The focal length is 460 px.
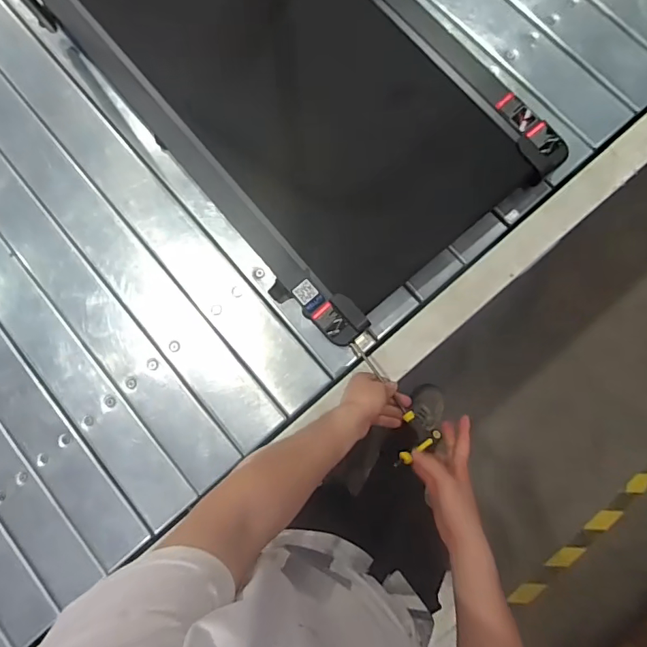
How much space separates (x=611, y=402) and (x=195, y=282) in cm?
140.4

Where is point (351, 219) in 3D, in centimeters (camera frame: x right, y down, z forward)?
(4.9, -18.8, 83.2)

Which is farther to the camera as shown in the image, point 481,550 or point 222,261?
point 222,261

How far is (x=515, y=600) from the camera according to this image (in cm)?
144.9

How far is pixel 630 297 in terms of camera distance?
4.947 feet

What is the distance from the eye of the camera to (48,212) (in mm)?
889

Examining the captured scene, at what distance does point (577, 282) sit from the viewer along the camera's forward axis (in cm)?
149.7

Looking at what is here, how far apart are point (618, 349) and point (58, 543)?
5.312 feet

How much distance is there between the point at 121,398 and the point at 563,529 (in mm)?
1412

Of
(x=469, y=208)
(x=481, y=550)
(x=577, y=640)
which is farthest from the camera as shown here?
(x=577, y=640)

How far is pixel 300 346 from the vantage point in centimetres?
81.3

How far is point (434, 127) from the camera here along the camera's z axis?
807mm

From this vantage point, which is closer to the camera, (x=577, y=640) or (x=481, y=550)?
(x=481, y=550)

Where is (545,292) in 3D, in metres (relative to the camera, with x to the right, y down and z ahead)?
(0.716, -0.101, 1.513)

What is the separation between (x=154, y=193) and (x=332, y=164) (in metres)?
0.339

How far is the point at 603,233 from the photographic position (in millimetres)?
1448

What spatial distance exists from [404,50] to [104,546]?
3.235 feet

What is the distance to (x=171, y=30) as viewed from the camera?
883 mm

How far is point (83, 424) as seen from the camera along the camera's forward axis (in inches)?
32.67

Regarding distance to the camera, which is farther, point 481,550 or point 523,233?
point 523,233

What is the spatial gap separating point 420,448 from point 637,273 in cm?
122.8

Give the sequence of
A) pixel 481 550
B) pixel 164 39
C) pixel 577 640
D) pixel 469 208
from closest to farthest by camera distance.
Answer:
pixel 481 550, pixel 469 208, pixel 164 39, pixel 577 640

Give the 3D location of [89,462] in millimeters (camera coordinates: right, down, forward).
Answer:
(-420, 249, 824)
